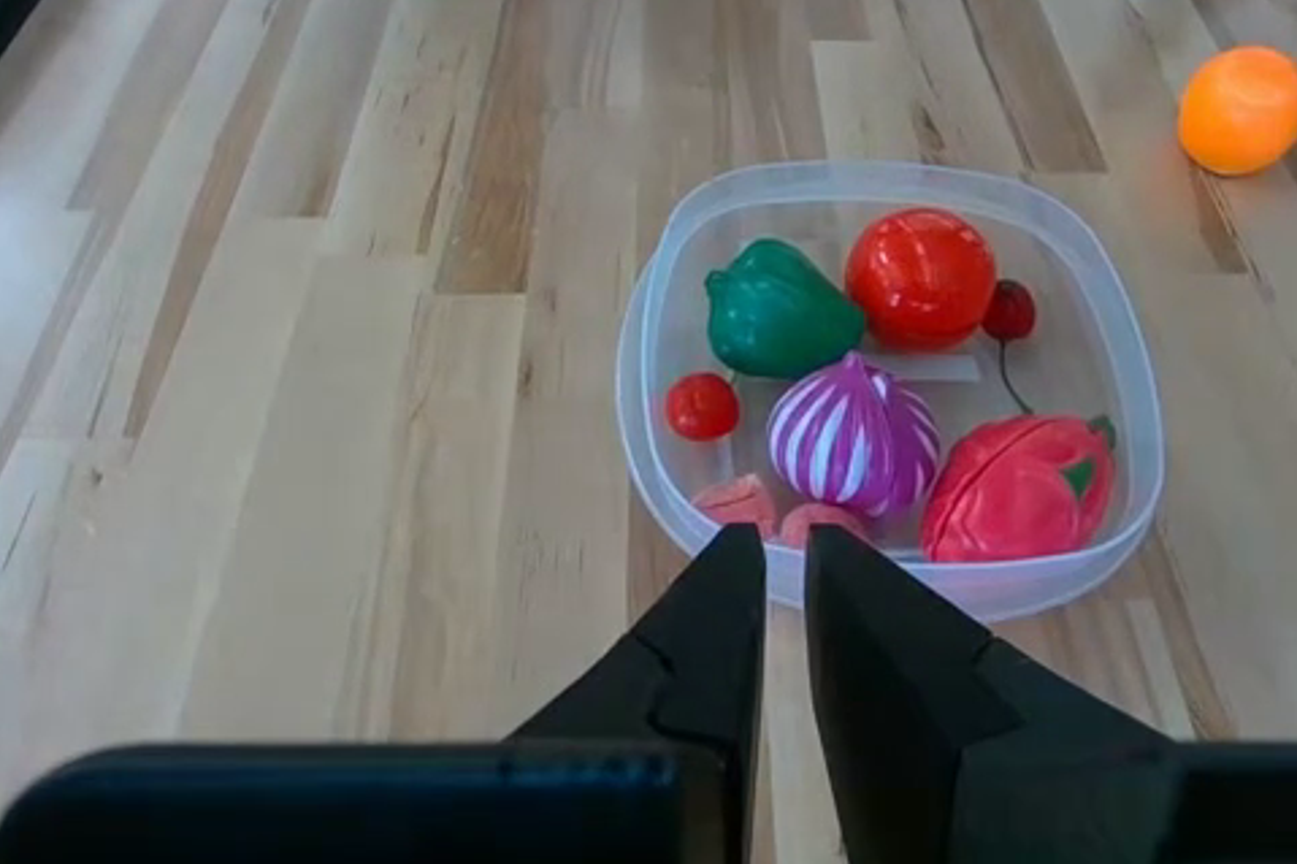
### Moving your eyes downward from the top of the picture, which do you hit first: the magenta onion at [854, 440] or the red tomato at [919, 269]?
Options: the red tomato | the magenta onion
the red tomato

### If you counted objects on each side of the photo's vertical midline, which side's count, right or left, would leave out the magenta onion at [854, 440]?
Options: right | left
left

